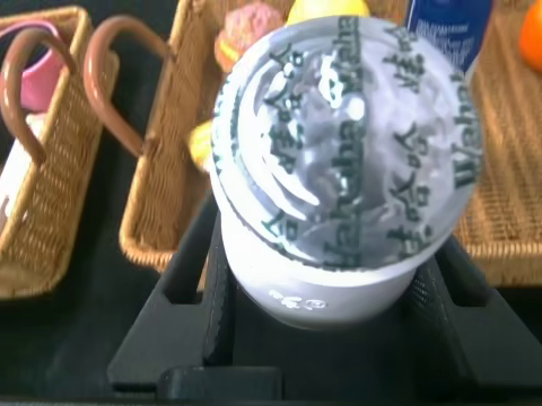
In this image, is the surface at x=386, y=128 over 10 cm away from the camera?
No
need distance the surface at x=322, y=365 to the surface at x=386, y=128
About 22.1 cm
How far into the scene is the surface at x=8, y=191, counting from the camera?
About 36.0 cm
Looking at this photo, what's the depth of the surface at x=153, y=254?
About 24.3 cm
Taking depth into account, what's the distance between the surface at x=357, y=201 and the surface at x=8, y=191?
About 39.7 cm
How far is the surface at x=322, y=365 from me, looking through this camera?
About 25.1 cm
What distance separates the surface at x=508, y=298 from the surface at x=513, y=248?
About 6.8 cm
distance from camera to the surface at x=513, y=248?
About 20.0 cm
